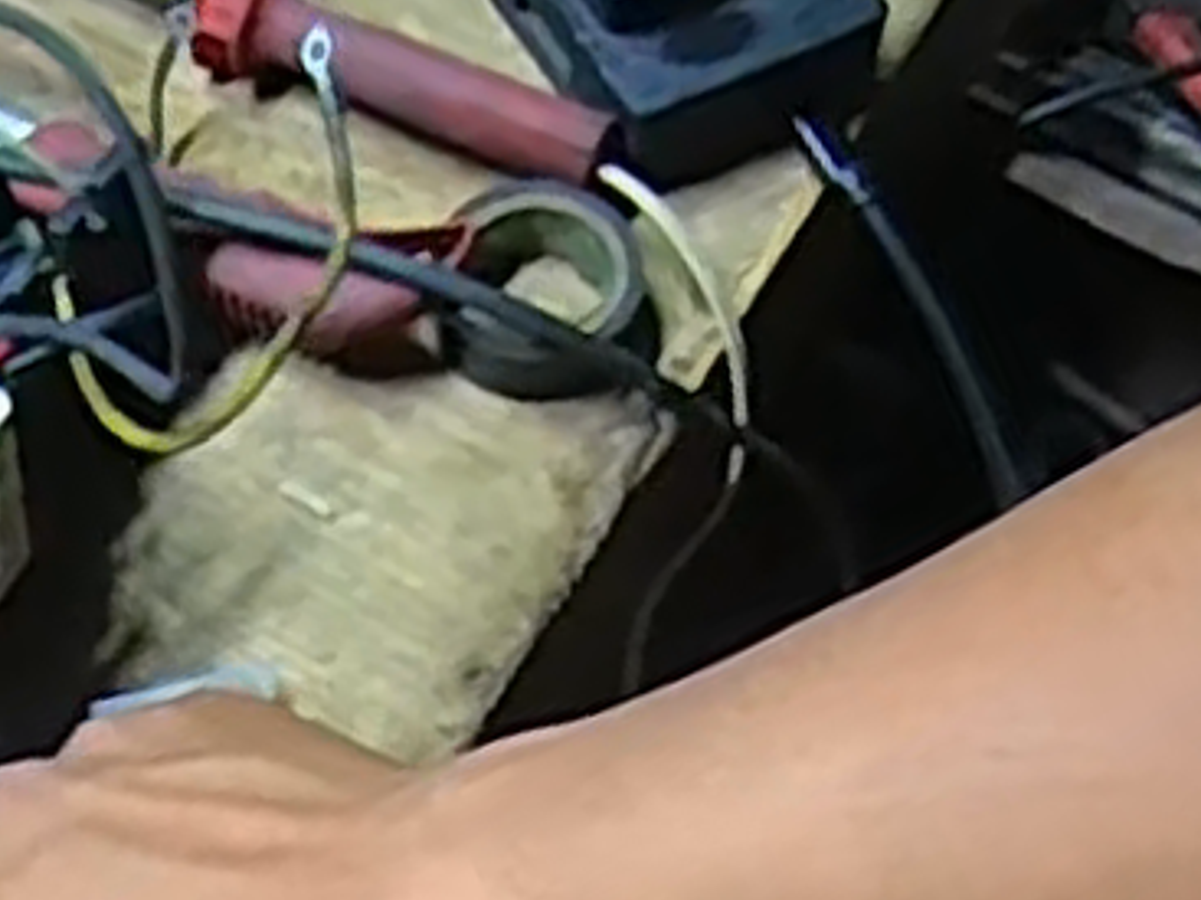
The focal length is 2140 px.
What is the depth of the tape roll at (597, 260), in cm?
50.0
